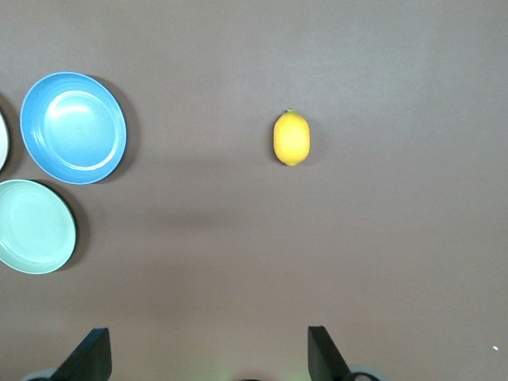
how far ahead along the gripper direction is the lemon
A: 846 millimeters
B: 389 millimeters
C: 179 millimeters
B
As viewed from the wrist camera, by how much is the lemon above or below the gripper's line?
A: up 135 millimeters
B: down 135 millimeters
A
Checking alignment with the lemon: does the arm go left or right?
A: left
B: right
B
